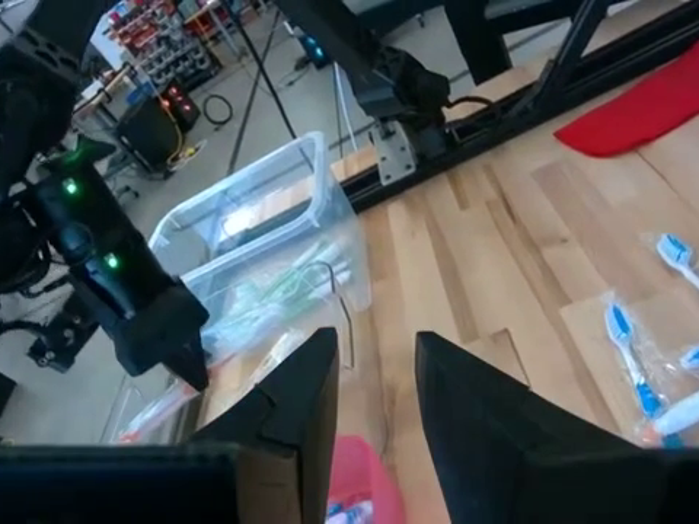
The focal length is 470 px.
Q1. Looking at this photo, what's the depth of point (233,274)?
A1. About 18.9 inches

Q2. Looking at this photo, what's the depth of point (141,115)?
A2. About 157.5 inches

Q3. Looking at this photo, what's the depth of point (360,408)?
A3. About 17.2 inches

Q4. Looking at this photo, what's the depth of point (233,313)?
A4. About 22.6 inches

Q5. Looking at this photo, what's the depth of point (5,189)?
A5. About 11.6 inches

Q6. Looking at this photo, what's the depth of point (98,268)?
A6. About 12.6 inches

